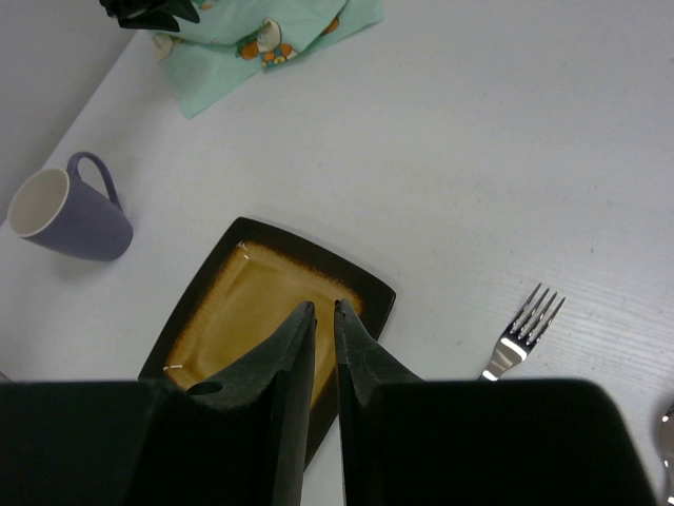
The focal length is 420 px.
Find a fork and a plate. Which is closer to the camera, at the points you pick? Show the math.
Fork: pixel (520, 336), depth ≈ 32.1 cm
Plate: pixel (263, 269), depth ≈ 41.4 cm
Depths: 32.1 < 41.4
Answer: fork
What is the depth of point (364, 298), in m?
0.354
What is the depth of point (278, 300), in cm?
39.7
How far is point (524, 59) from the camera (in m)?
0.415
